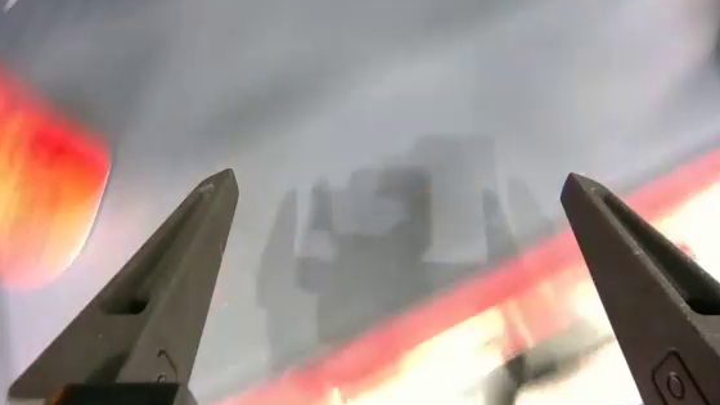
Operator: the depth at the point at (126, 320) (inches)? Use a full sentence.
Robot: The distance from the camera to the point at (126, 320) is 3.0in.
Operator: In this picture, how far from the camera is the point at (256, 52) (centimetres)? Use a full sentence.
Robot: The point at (256, 52) sits 28.2cm from the camera.
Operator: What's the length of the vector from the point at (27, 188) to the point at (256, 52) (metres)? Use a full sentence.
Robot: As the crow flies, the point at (27, 188) to the point at (256, 52) is 0.150m.
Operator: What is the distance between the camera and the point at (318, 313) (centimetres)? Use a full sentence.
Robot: In this image, the depth of the point at (318, 313) is roughly 21.2cm.
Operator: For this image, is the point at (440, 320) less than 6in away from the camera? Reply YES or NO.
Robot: NO
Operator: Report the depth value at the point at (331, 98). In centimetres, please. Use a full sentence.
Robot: The range from the camera to the point at (331, 98) is 26.0cm.
